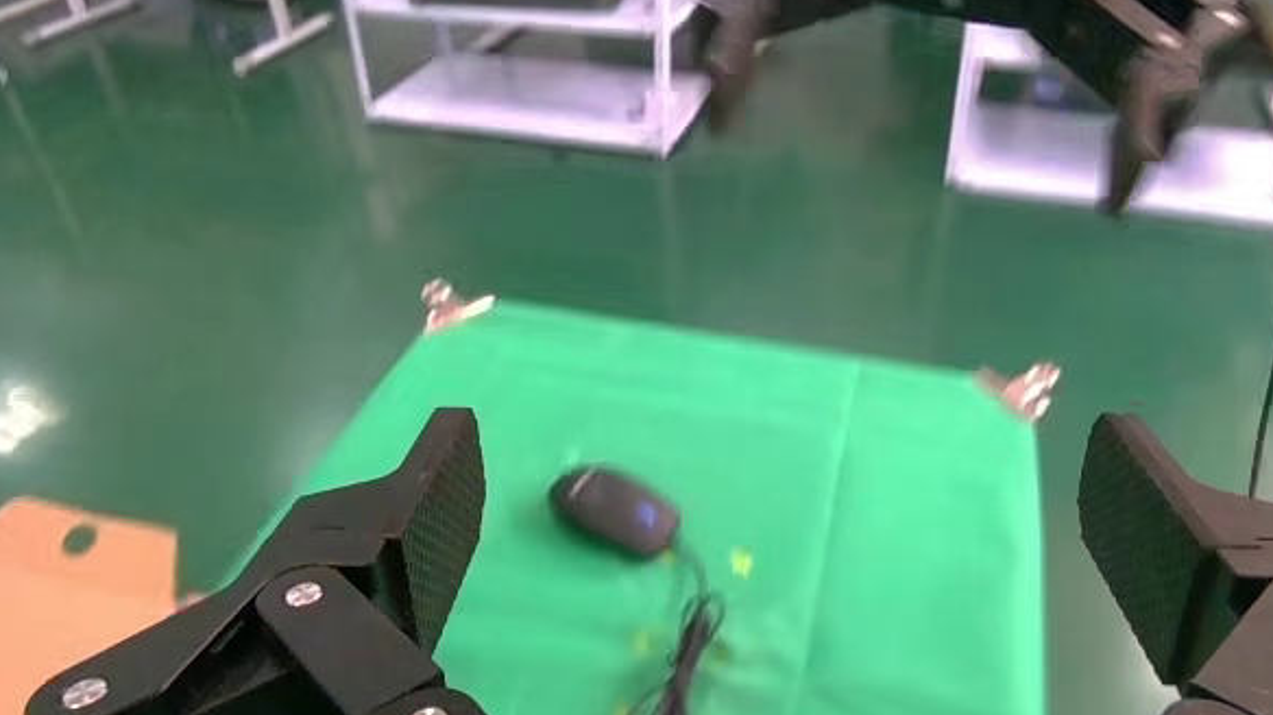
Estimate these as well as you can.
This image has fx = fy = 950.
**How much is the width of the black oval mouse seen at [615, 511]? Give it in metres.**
0.048 metres.

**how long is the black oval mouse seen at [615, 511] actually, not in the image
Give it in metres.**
0.093 metres.

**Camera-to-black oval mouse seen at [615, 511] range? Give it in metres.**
0.653 metres.

